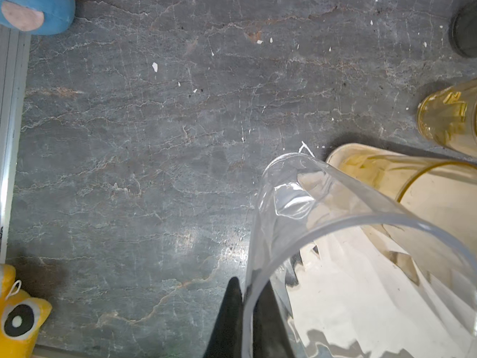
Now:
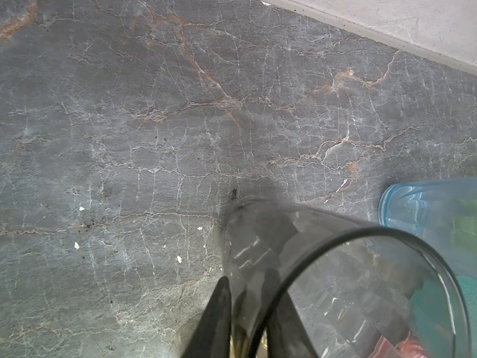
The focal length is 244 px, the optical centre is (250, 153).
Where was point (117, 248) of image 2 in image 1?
[392, 29]
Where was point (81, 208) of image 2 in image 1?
[376, 0]
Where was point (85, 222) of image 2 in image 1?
[377, 9]
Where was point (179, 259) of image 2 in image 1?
[425, 44]
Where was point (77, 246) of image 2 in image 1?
[371, 23]
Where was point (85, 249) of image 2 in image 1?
[375, 26]
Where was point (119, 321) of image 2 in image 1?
[387, 73]
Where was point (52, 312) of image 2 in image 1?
[356, 58]
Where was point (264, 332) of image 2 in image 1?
on the gripper
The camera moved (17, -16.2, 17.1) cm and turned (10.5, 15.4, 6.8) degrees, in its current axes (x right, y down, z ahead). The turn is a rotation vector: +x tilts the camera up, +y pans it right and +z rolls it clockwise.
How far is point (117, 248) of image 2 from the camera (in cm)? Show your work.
Same point in image 1: (392, 29)
Lens distortion: small, but non-square pixels can throw off triangulation
Depth by eye: about 18.2 cm
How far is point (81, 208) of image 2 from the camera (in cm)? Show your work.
Same point in image 1: (376, 0)
Lens distortion: small, but non-square pixels can throw off triangulation
Depth by eye: about 17.7 cm
